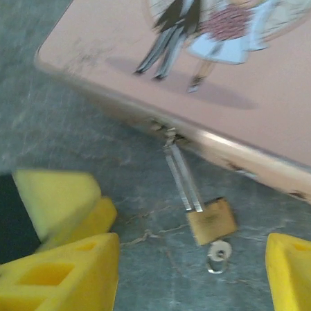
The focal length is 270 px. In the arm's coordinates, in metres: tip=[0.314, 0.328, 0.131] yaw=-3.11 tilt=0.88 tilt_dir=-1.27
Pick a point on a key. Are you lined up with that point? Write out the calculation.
Key: pixel (218, 253)
Going straight down, the gripper lands at: (243, 250)
Offset right in the image ~ -0.018 m
Offset up in the image ~ -0.002 m
Image right, in the arm's axes = (cos(yaw), sin(yaw)) = (cos(-3.11), sin(-3.11)) = (-1.000, -0.032)
Image up, in the arm's axes = (-sin(yaw), cos(yaw)) = (0.032, -1.000)
Move = offset right * image right + offset up * image up = -0.018 * (-1.000, -0.032) + (-0.002) * (0.032, -1.000) = (0.018, 0.003) m
Goal = tip + move = (0.314, 0.328) + (0.018, 0.003) = (0.332, 0.331) m
Distance to move = sqrt(0.018**2 + 0.003**2) = 0.018 m
Lined up (within 0.02 m)? 0.018 < 0.02, so yes
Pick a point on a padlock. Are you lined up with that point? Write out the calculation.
Padlock: pixel (210, 220)
Going straight down, the gripper lands at: (243, 250)
Offset right in the image ~ -0.018 m
Offset up in the image ~ 0.020 m
Image right, in the arm's axes = (cos(yaw), sin(yaw)) = (cos(-3.11), sin(-3.11)) = (-1.000, -0.032)
Image up, in the arm's axes = (-sin(yaw), cos(yaw)) = (0.032, -1.000)
Move = offset right * image right + offset up * image up = -0.018 * (-1.000, -0.032) + 0.020 * (0.032, -1.000) = (0.019, -0.019) m
Goal = tip + move = (0.314, 0.328) + (0.019, -0.019) = (0.333, 0.309) m
Distance to move = sqrt(0.019**2 + (-0.019)**2) = 0.027 m
Lined up (within 0.02 m)? 0.027 >= 0.02, so no
